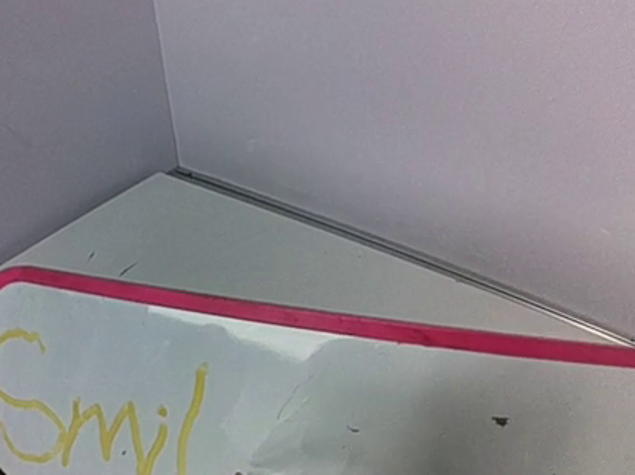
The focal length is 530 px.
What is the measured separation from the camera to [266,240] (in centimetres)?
64.7

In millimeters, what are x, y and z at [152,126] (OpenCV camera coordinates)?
(-256, -176, 795)

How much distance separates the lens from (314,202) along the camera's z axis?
0.721 m

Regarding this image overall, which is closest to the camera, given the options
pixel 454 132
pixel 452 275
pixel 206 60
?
pixel 454 132

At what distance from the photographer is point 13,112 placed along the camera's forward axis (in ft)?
1.905

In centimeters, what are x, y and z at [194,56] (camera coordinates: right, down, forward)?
(-17.2, -26.3, 72.2)

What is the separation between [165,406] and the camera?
6.06 inches

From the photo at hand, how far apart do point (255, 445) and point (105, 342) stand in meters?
0.058

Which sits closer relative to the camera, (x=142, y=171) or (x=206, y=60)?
(x=206, y=60)

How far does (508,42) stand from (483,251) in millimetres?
236

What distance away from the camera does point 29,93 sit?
59.2 cm

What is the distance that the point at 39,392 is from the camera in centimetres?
16.4

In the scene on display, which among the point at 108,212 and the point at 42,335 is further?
the point at 108,212

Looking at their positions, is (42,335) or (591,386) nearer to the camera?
(591,386)

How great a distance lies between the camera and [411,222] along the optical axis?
2.097 ft

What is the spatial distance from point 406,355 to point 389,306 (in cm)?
40.3

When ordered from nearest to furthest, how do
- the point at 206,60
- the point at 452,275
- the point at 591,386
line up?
the point at 591,386 → the point at 452,275 → the point at 206,60

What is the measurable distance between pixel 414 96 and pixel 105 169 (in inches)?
18.21

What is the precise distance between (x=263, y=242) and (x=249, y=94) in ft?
0.679

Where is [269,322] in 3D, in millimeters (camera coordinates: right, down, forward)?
(-13, 24, 148)

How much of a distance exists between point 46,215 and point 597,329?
708mm

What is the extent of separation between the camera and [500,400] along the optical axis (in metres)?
0.137

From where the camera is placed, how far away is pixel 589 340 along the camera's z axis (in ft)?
1.622
